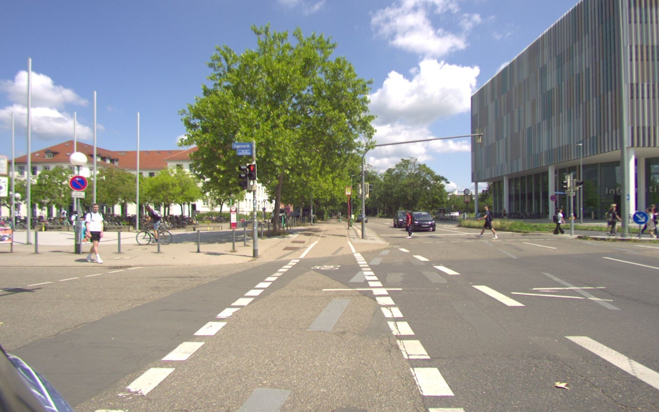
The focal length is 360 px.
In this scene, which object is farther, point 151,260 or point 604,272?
point 151,260

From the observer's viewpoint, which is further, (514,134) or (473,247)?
(514,134)

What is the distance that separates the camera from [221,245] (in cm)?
1525

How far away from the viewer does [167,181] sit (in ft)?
107

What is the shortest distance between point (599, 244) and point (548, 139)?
4672 cm

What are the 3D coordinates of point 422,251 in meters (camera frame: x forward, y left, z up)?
(12.74, -3.30, -1.59)

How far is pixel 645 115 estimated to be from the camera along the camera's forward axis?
3910 cm

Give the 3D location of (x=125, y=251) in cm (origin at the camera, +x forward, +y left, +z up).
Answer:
(1344, 779, -167)

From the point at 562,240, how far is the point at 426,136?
8.66 m

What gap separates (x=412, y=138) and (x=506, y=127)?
54.5 meters

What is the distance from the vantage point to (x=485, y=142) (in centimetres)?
7579

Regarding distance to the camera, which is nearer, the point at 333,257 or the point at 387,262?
the point at 387,262

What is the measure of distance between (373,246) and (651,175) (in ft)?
171

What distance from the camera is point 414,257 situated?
36.5 feet

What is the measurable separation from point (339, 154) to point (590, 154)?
3954cm

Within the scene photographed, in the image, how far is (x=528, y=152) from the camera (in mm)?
59000

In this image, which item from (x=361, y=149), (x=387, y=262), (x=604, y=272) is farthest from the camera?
(x=361, y=149)

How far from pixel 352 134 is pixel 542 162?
44553 millimetres

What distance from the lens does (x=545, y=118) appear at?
54.2 metres

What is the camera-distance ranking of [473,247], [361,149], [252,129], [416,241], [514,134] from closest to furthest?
[473,247], [252,129], [416,241], [361,149], [514,134]

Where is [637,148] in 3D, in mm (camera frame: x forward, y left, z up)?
(42021, -35739, 6495)

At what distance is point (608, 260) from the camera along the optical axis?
9.55 m

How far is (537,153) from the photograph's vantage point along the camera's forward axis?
56594mm
